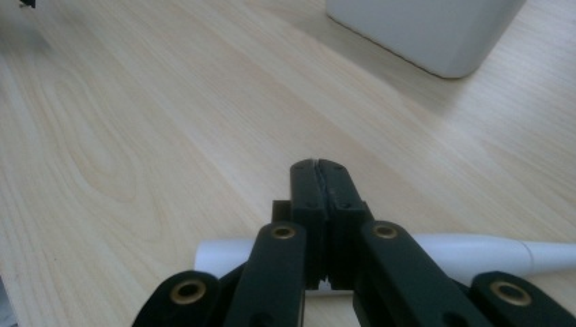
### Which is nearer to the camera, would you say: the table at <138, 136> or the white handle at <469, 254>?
The white handle.

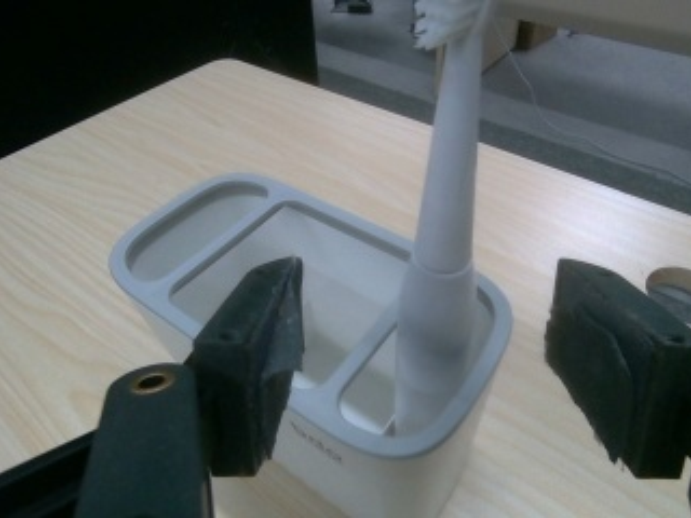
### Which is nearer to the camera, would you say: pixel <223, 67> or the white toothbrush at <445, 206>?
The white toothbrush at <445, 206>.

